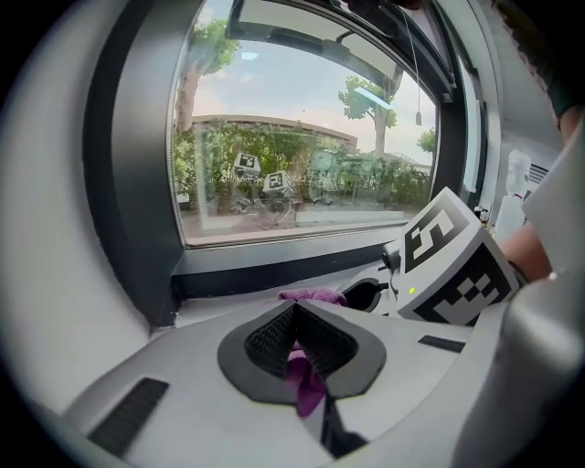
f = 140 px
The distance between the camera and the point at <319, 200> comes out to 309 mm.
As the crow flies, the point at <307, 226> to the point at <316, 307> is 241 mm.
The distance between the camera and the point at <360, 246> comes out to 278 mm.
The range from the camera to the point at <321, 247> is 265 mm.
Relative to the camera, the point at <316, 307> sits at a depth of 91 mm.
